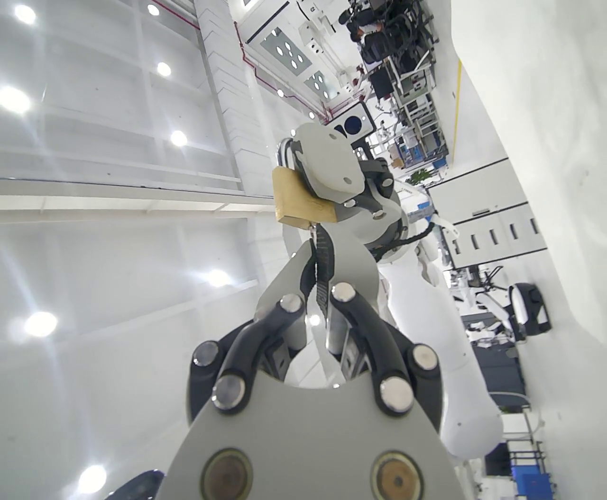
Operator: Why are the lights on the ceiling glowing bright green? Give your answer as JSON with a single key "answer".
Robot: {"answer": "The ceiling lights aren't green; they are glowing white."}
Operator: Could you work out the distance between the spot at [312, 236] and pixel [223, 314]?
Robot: It's about 3.21 m.
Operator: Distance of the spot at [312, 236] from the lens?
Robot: Maybe 0.14 m.
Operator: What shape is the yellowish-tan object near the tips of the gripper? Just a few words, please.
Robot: A rectangular block
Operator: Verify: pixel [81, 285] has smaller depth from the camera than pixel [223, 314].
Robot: yes
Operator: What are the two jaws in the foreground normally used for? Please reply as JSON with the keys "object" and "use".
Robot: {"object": "robot gripper jaws", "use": "grasping and holding objects"}
